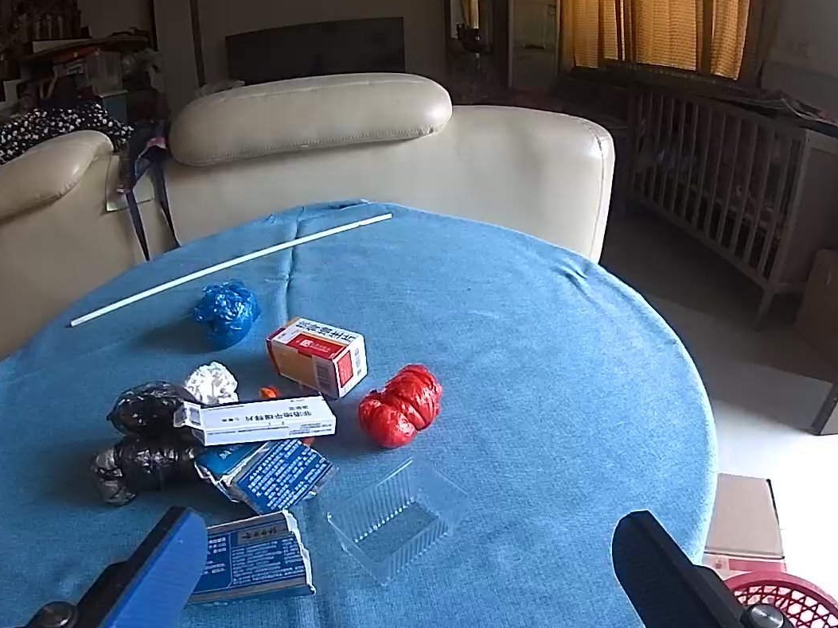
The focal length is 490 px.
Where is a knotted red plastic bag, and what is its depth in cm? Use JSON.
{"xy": [391, 414], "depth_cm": 37.5}
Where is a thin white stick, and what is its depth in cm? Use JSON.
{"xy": [333, 230], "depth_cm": 78.7}
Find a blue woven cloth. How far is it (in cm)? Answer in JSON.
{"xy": [577, 417], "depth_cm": 41.4}
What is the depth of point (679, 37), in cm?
222.1
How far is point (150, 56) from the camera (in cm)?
319.1
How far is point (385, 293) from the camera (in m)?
0.609
